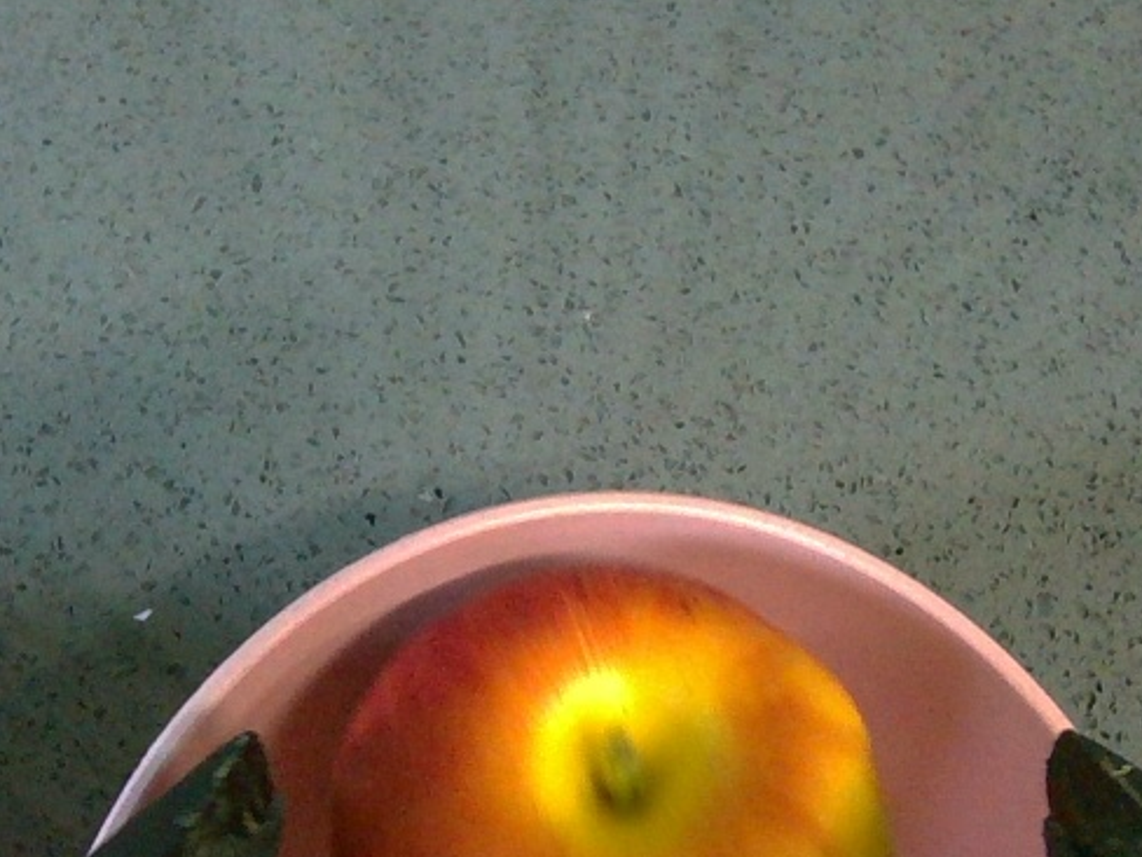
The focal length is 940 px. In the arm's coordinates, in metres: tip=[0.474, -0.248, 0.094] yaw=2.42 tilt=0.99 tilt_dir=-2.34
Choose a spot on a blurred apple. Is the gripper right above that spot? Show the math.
Blurred apple: at (607, 844)
Going straight down, the gripper lands at: (640, 746)
Error right in the image: about -0.004 m
Error up in the image: about -0.011 m
Image right, in the arm's axes = (cos(yaw), sin(yaw)) = (cos(2.42), sin(2.42)) = (-0.751, 0.661)
Image up, in the arm's axes = (-sin(yaw), cos(yaw)) = (-0.661, -0.751)
Move = error right * image right + error up * image up = -0.004 * (-0.751, 0.661) + (-0.011) * (-0.661, -0.751) = (0.010, 0.006) m
New position = tip + move = (0.474, -0.248) + (0.010, 0.006) = (0.484, -0.242) m
Length of the move = sqrt(0.010^2 + 0.006^2) = 0.012 m
Lined up (within 0.02 m)? 0.012 < 0.02, so yes
